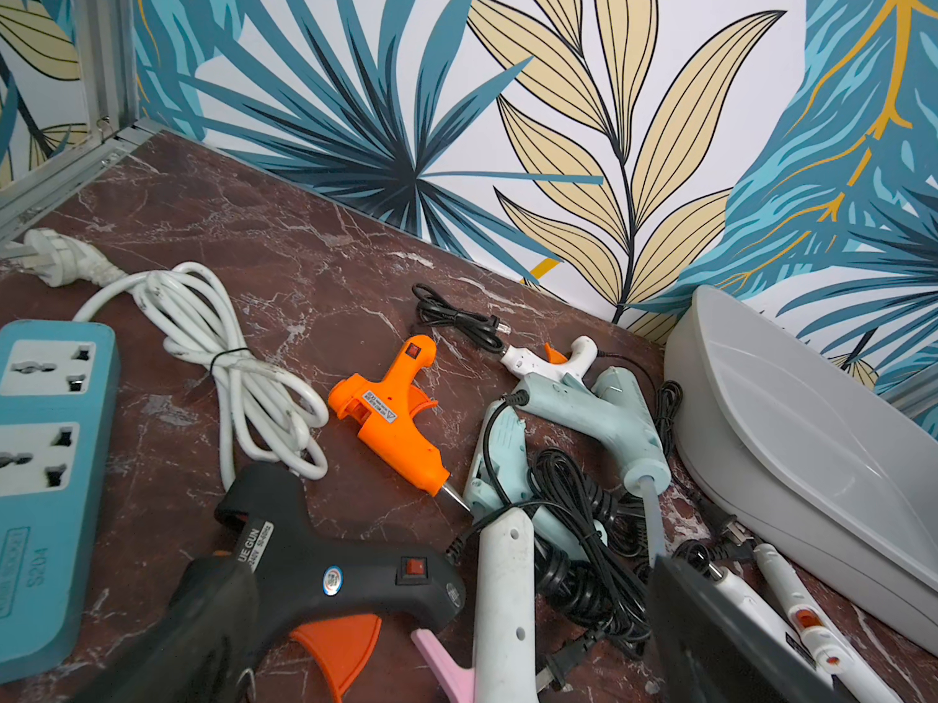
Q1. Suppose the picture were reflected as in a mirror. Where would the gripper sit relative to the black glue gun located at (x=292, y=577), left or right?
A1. left

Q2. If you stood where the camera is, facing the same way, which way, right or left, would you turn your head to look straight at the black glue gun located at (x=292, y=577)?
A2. left

